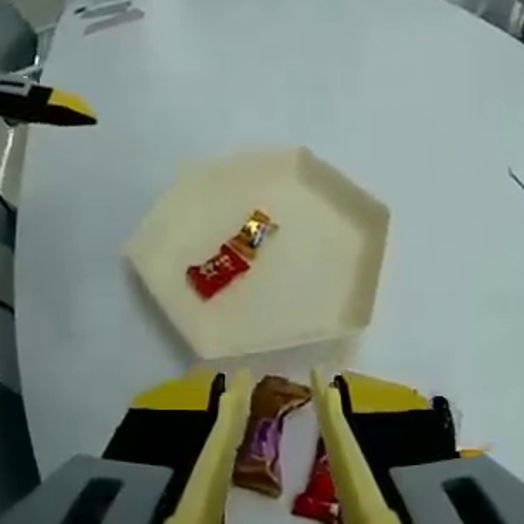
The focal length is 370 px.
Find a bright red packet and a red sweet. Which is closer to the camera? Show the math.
Bright red packet: pixel (317, 502), depth ≈ 18.1 cm
Red sweet: pixel (210, 277), depth ≈ 28.5 cm
Comparison: 18.1 < 28.5
Answer: bright red packet
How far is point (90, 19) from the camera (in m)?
0.75
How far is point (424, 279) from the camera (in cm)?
30.8
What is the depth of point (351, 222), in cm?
33.5
